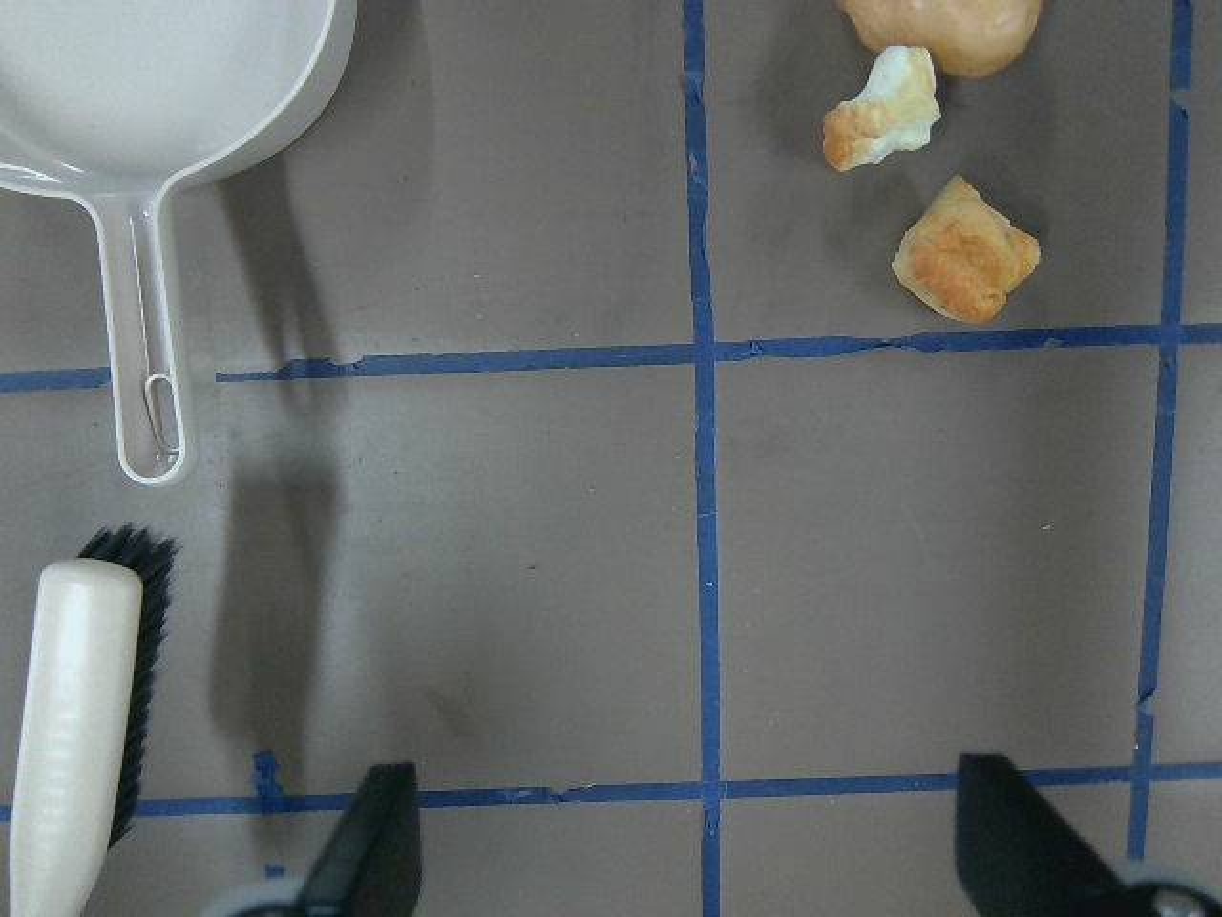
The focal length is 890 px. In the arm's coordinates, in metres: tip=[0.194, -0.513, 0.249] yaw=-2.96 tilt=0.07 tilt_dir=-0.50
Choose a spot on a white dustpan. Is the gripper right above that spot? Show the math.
White dustpan: at (134, 104)
Spot straight below the gripper: (673, 544)
Offset right in the image ≈ -0.242 m
Offset up in the image ≈ 0.210 m
Image right, in the arm's axes = (cos(yaw), sin(yaw)) = (cos(-2.96), sin(-2.96)) = (-0.984, -0.181)
Image up, in the arm's axes = (-sin(yaw), cos(yaw)) = (0.181, -0.984)
Move = offset right · image right + offset up · image up = -0.242 · (-0.984, -0.181) + 0.210 · (0.181, -0.984) = (0.276, -0.163) m
Target = tip + move = (0.194, -0.513) + (0.276, -0.163) = (0.470, -0.676) m
Length of the move = √(0.276² + (-0.163)²) = 0.321 m
Lined up (within 0.02 m)? 0.321 ≥ 0.02, so no
